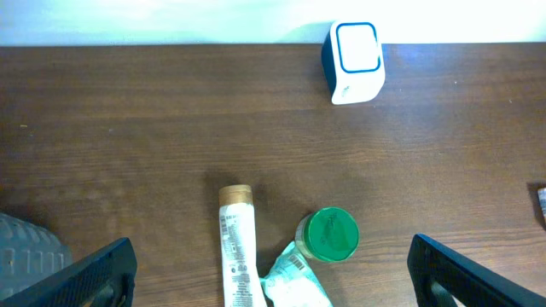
fingertips to the tube at (243,294) along approach axis ... 0.16 m
sideways alignment to the tube at (243,294) ... left 0.04 m
finger alignment to the small white box at (353,66) ... right 0.13 m, up 0.00 m
remaining stroke from the jaw tips to the small white box at (353,66) ... 0.40 m
